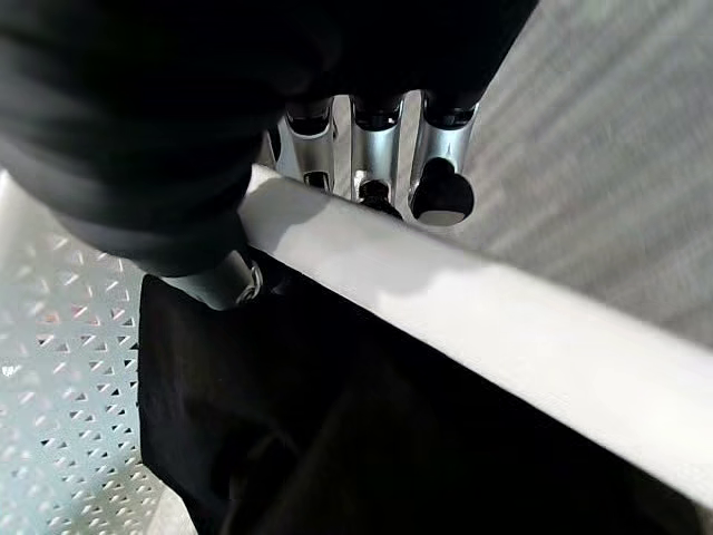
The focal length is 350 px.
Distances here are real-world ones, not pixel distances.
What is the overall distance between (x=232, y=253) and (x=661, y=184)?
0.778m

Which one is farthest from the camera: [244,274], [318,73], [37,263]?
[37,263]

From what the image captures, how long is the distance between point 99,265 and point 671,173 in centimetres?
81.2

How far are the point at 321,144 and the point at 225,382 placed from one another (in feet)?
0.337

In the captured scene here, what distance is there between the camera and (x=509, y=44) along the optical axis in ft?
0.263

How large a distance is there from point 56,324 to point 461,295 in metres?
0.205

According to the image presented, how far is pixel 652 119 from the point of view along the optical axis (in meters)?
0.618

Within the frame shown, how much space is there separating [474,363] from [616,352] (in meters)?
0.028

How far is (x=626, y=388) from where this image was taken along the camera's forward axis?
0.228 feet

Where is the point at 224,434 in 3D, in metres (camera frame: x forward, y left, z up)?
(0.155, 0.050, -0.066)

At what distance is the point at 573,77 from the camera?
74.2 cm

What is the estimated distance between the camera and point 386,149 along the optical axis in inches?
4.70

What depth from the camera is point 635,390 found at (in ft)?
0.227

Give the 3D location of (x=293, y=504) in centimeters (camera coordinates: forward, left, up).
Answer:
(12.3, 1.6, -7.7)

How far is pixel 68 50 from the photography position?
4.0cm

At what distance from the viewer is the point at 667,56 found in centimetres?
61.0

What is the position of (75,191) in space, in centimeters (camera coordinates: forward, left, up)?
(6.1, 4.5, 1.6)

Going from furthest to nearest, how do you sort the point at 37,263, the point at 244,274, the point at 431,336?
the point at 37,263 > the point at 244,274 > the point at 431,336

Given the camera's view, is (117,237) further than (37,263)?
No

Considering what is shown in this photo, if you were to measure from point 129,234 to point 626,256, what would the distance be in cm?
77.9

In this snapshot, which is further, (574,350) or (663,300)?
(663,300)

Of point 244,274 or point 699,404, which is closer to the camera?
point 699,404

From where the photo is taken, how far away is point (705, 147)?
55.2 centimetres
